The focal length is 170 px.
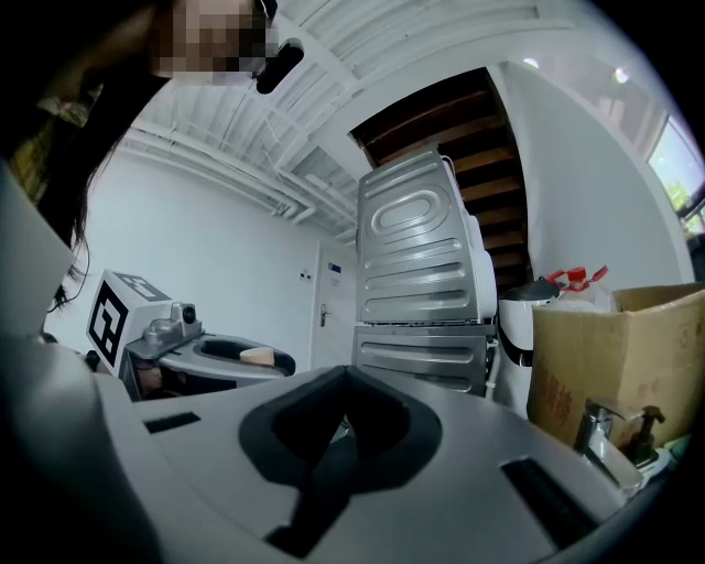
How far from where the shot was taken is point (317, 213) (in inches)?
91.01

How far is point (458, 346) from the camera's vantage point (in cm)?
43.3

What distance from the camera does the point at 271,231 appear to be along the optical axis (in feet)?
6.155

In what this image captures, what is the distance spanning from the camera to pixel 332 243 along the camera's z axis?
2.640 meters

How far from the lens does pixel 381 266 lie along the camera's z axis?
66.6 cm

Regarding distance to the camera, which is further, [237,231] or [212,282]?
[237,231]

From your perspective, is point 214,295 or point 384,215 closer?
point 384,215

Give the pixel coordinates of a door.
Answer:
[325,321]

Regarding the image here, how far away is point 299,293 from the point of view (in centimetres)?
207.7

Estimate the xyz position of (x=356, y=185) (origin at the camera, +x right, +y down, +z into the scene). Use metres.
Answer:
(0.077, -1.256, 1.907)

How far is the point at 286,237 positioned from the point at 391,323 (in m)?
1.891

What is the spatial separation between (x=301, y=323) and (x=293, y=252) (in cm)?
91.4

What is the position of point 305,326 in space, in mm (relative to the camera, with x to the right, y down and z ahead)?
(-573, 527, 2079)

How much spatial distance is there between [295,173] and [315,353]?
87.43 inches

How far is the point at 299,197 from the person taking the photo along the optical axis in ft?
5.602

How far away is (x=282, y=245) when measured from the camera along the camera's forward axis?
197.9cm

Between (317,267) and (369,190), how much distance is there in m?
1.669

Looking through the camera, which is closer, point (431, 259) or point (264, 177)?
point (431, 259)
